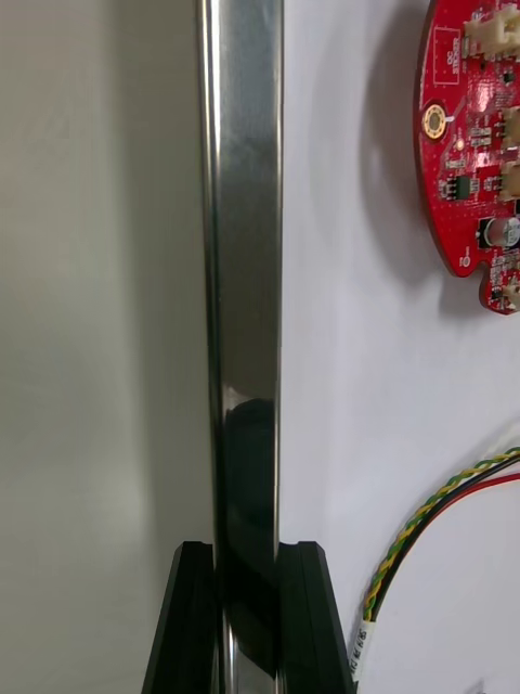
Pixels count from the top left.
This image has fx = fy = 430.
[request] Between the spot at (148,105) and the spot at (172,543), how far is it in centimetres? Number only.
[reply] 13.1
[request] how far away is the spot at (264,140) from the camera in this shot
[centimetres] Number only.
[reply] 6.8
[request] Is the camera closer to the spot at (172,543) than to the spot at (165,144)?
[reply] No.
